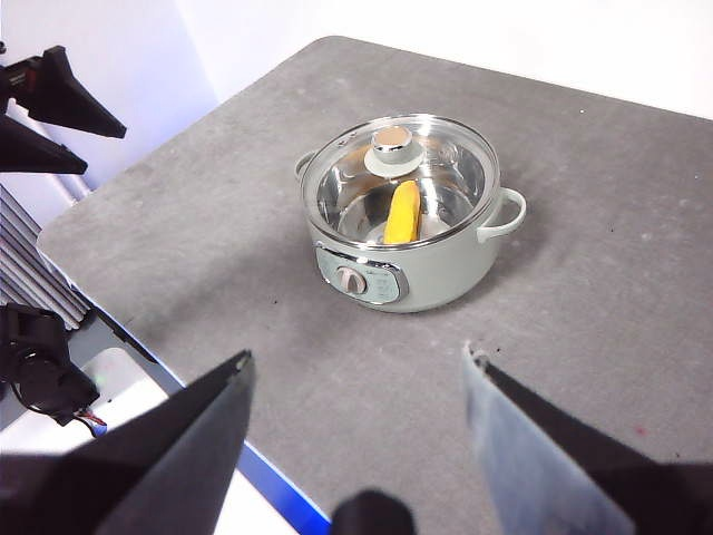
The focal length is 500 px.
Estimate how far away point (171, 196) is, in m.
0.862
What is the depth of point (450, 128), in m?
0.628
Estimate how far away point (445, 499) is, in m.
0.487
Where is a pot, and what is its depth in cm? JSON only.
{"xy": [440, 280], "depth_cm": 56.6}
